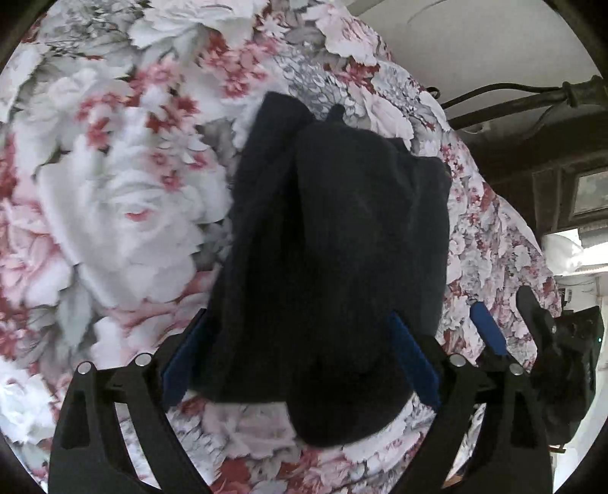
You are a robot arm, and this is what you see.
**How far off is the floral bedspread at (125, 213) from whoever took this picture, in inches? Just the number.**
3.6

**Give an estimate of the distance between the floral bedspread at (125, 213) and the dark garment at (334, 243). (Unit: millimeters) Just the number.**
109

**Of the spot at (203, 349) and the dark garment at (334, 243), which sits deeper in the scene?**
dark garment at (334, 243)

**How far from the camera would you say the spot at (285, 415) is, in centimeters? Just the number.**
15.0

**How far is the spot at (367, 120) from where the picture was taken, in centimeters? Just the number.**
17.0

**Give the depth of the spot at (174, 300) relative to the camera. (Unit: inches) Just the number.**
4.5

